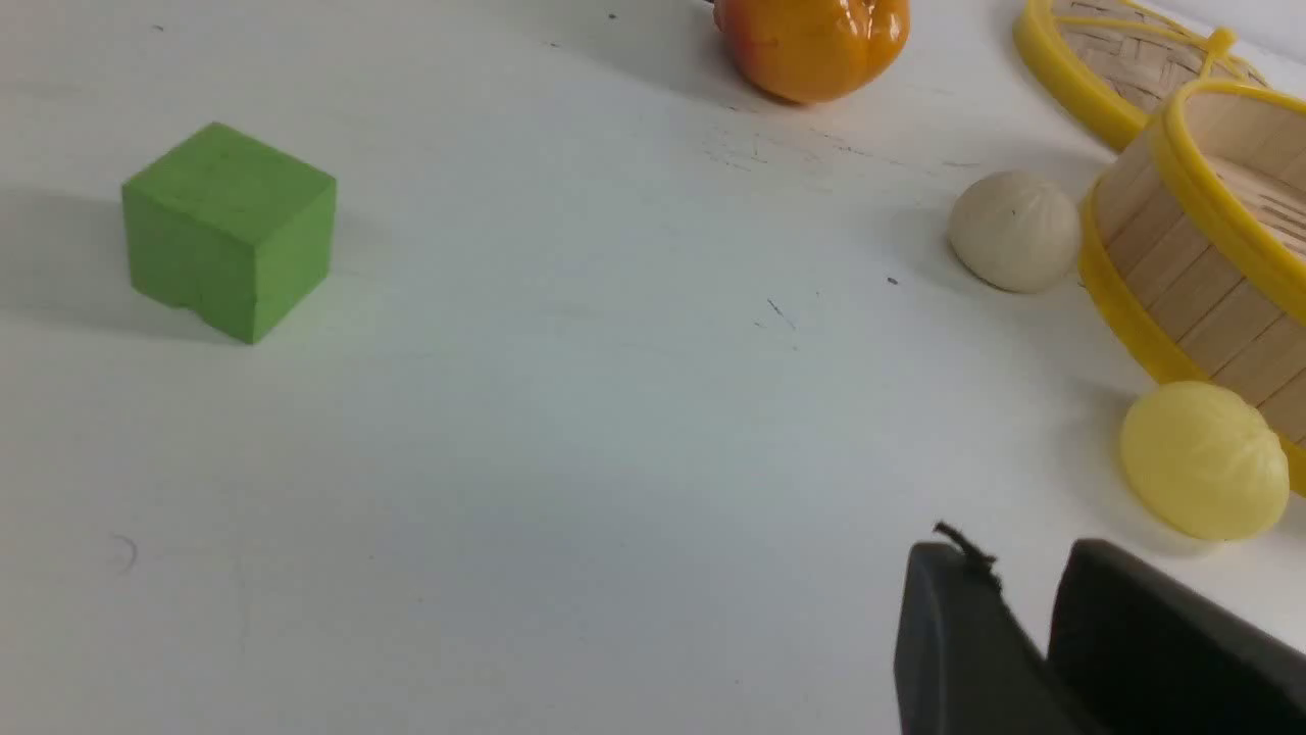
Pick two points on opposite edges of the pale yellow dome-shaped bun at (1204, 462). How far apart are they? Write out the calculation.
Actual size ≈ 5.1 cm
Edges: (1204, 383), (1204, 539)
Size in the image = 539 − 383 = 156 px
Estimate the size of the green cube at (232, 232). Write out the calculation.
Actual size ≈ 5.3 cm
Edges: (126, 181), (323, 276)
Size in the image = √((323 − 126)² + (276 − 181)²) = 219 px
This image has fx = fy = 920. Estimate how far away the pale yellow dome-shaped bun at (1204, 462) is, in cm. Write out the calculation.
Distance = focal length × actual size ÷ size in the image = 920 × 5.1 ÷ 156 = 30.1 cm
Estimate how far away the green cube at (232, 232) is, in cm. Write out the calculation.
Distance = focal length × actual size ÷ size in the image = 920 × 5.3 ÷ 219 = 22.3 cm
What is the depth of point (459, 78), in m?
0.348
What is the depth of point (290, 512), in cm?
21.1
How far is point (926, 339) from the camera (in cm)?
33.7
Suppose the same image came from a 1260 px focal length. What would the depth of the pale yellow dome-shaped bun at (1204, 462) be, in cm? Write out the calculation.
Distance = focal length × actual size ÷ size in the image = 1260 × 5.1 ÷ 156 = 41.2 cm
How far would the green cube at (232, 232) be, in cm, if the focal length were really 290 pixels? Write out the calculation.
Distance = focal length × actual size ÷ size in the image = 290 × 5.3 ÷ 219 = 7.0 cm
